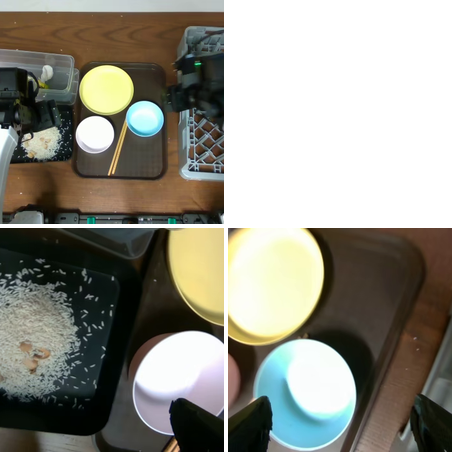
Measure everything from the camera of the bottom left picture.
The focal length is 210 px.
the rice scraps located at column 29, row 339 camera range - 23 cm
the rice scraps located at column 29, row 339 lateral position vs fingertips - 6 cm left
